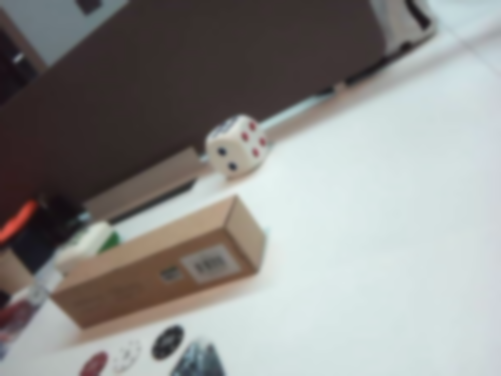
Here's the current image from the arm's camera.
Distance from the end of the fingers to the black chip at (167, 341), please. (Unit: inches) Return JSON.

{"value_in": 12.8}

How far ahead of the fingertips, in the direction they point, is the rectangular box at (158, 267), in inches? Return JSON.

{"value_in": 10.3}

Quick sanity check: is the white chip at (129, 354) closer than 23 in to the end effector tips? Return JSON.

{"value": true}

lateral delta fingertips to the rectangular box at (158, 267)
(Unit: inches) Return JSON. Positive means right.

{"right_in": -3.4}

